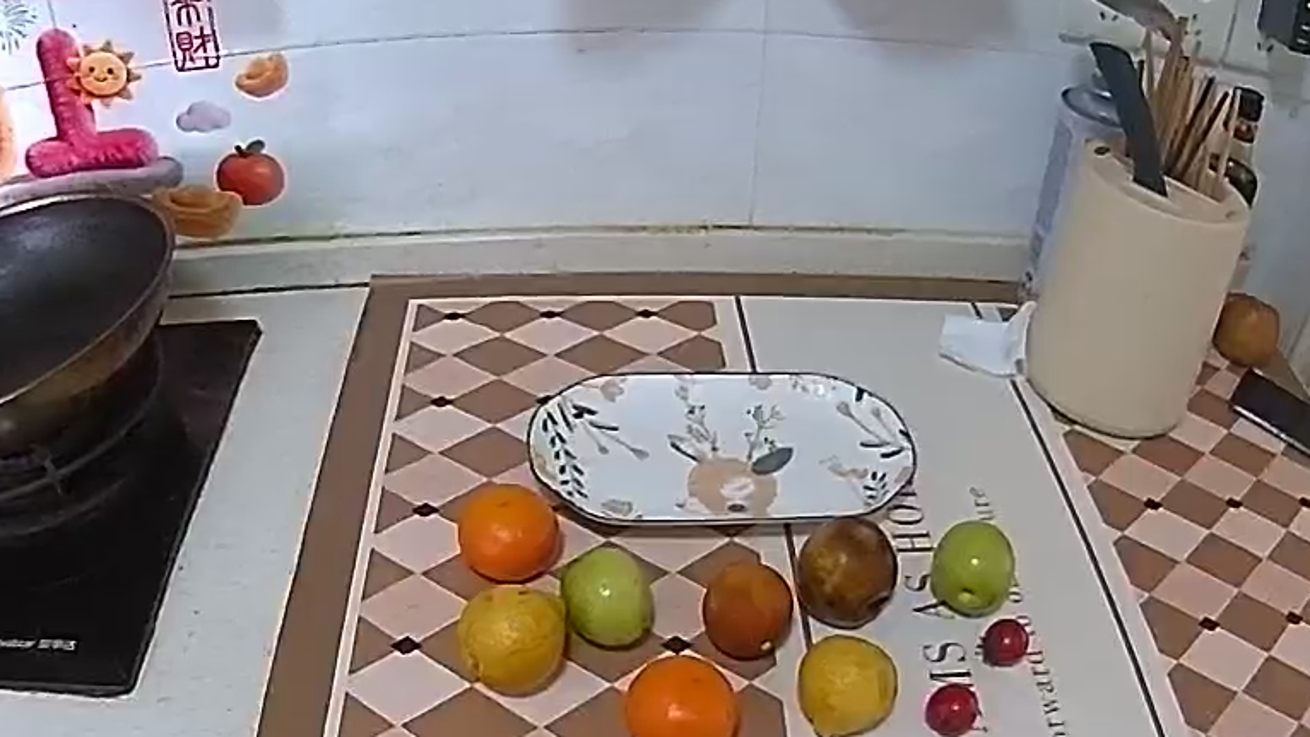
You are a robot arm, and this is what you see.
Find the distance between the lemon at pixel (x=513, y=636) and the camera.
1) 1.78 meters
2) 0.60 meters
3) 1.03 meters
=> 2
Find the distance between the green apple at pixel (x=970, y=573) and the camera.
1) 0.62 meters
2) 0.44 meters
=> 1
Find the distance between the patterned plate and the camera.
1) 0.76 meters
2) 0.44 meters
3) 0.25 meters
=> 1
Would you mind estimating how wide the lemon at pixel (x=513, y=636) is?
1) 0.06 meters
2) 0.03 meters
=> 1
How long is the patterned plate physically?
1) 0.28 meters
2) 0.48 meters
3) 0.83 meters
4) 0.16 meters
=> 1
